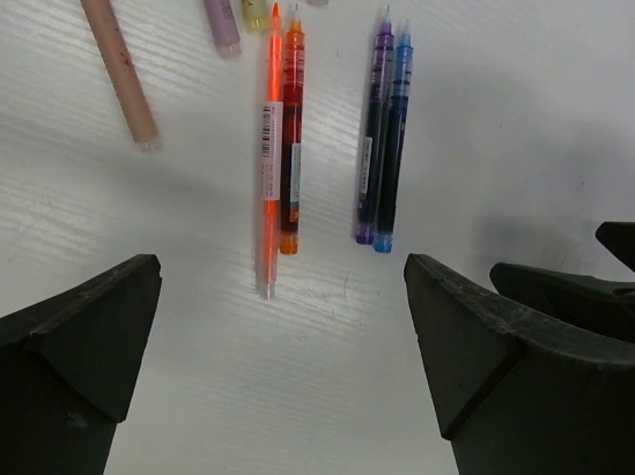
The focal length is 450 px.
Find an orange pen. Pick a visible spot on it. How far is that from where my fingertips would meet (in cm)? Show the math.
Where the fingertips would meet: at (281, 264), depth ≈ 14.9 cm
Orange pen: at (274, 106), depth ≈ 21.6 cm
Forward = object depth − fingertip depth = 21.6 − 14.9 = 6.7 cm
Right of the fingertips ≈ -0.6 cm
Down from the fingertips ≈ -6.8 cm
Total distance = √(forward² + right² + down²) = √(6.7² + (-0.6)² + (-6.8)²) = 9.6 cm
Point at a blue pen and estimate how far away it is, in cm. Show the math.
Location: (403, 72)
Edges: (381, 252), (408, 25)
Size in pixels = √((408 − 381)² + (252 − 25)²) = 229 px
Actual size ≈ 12.1 cm
Depth = focal length × actual size ÷ size in pixels = 450 × 12.1 ÷ 229 = 23.8 cm
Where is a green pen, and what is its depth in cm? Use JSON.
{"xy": [258, 17], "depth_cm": 20.7}
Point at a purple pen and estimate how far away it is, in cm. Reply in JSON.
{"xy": [230, 34], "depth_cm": 20.3}
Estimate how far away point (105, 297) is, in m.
0.11
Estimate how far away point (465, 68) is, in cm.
24.7
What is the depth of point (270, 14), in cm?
21.4
